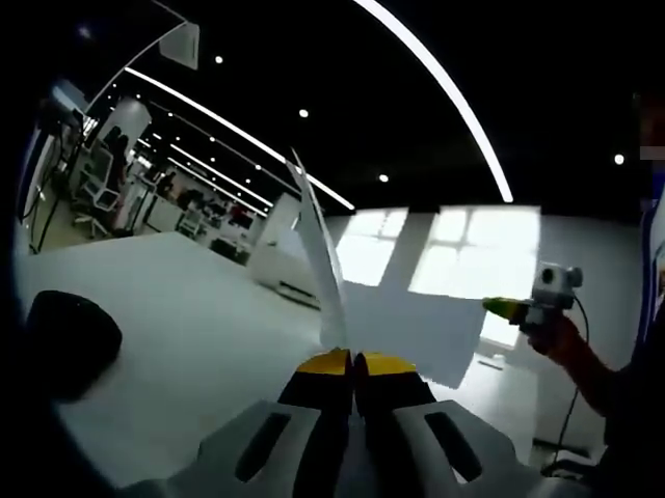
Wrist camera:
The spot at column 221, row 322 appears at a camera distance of 0.26 metres.
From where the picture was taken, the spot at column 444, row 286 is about 2.76 metres away.
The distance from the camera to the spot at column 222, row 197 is 5.06 metres.
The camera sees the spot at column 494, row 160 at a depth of 1.76 metres.
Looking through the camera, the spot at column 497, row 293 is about 2.15 metres away.
